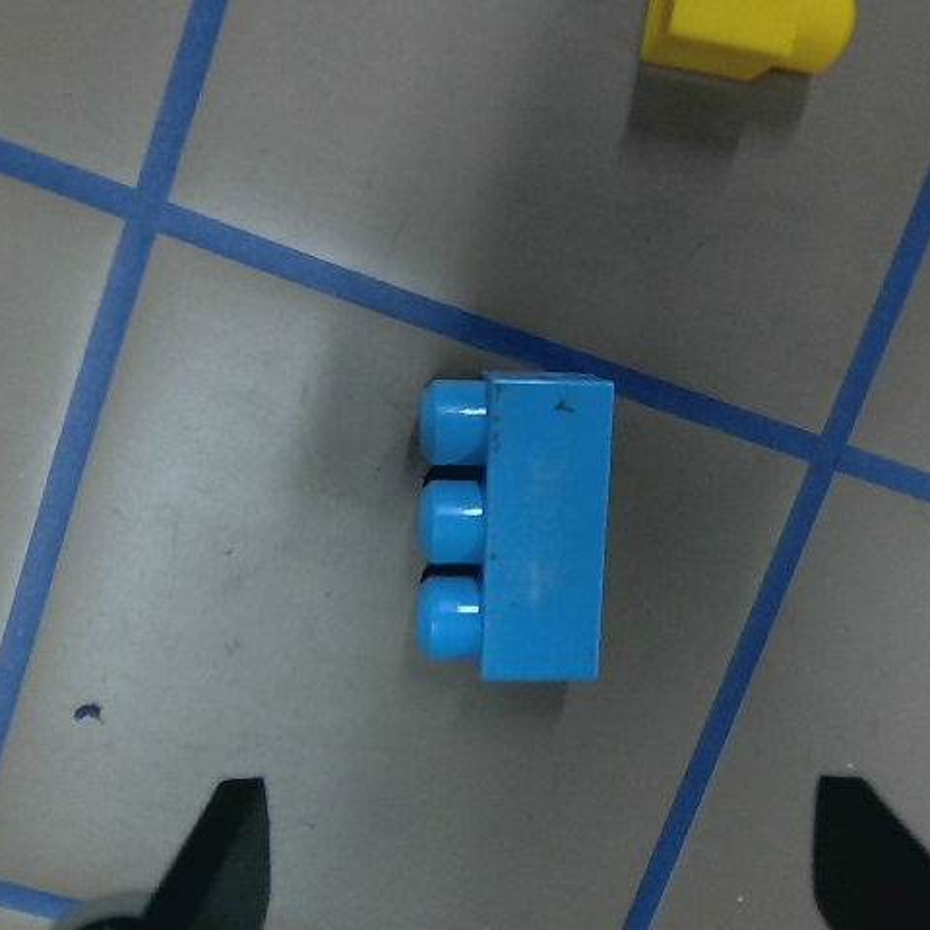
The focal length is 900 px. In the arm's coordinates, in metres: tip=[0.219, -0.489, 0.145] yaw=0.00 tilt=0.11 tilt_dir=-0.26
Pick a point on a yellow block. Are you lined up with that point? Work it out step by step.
Yellow block: at (741, 39)
Going straight down, the gripper lands at: (479, 602)
Error right in the picture ≈ 0.079 m
Error up in the picture ≈ 0.163 m
Picture right, in the arm's axes = (cos(yaw), sin(yaw)) = (cos(0.00), sin(0.00)) = (1.000, 0.000)
Picture up, in the arm's axes = (-sin(yaw), cos(yaw)) = (0.000, 1.000)
Move = error right × picture right + error up × picture up = 0.079 × (1.000, 0.000) + 0.163 × (0.000, 1.000) = (0.079, 0.163) m
Goal = tip + move = (0.219, -0.489) + (0.079, 0.163) = (0.298, -0.326) m
Length of the move = √(0.079² + 0.163²) = 0.181 m
Lined up (within 0.02 m)? 0.181 ≥ 0.02, so no
